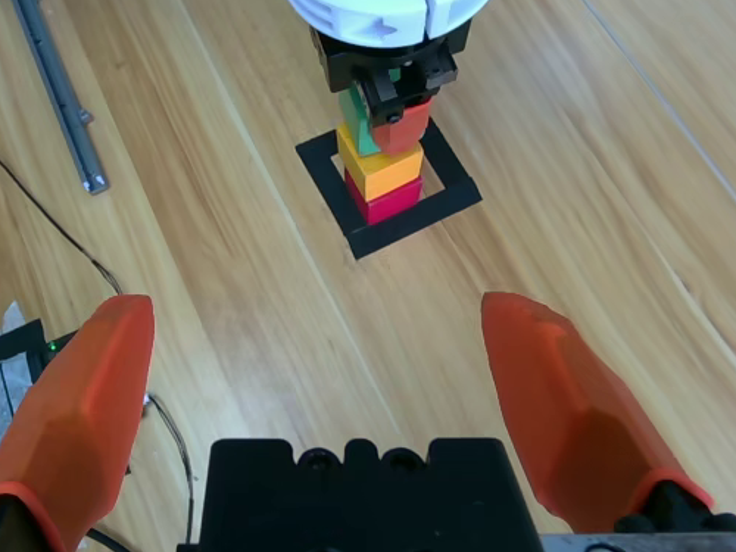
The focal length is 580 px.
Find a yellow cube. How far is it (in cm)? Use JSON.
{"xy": [379, 174], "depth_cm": 35.4}
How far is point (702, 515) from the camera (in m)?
0.084
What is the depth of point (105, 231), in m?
0.439
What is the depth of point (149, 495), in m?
0.387
